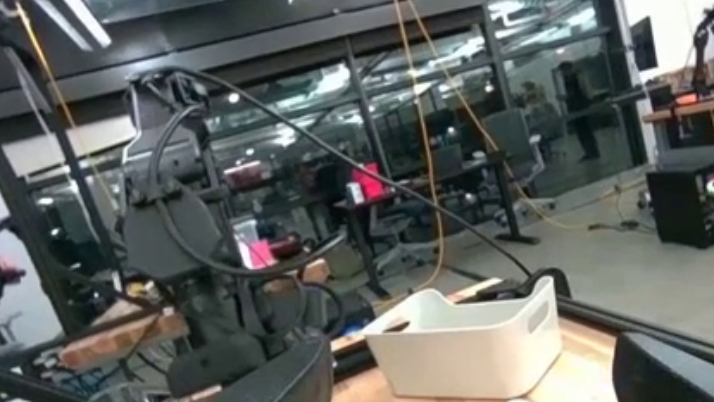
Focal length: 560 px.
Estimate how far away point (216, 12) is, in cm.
403.7
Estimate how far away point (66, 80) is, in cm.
363.3
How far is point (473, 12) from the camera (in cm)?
474.0
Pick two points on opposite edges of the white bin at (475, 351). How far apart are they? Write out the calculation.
Actual size ~ 20.1 cm
Edges: (373, 353), (559, 335)
Size in the image = sqrt((559 - 373)**2 + (353 - 335)**2) = 187 px
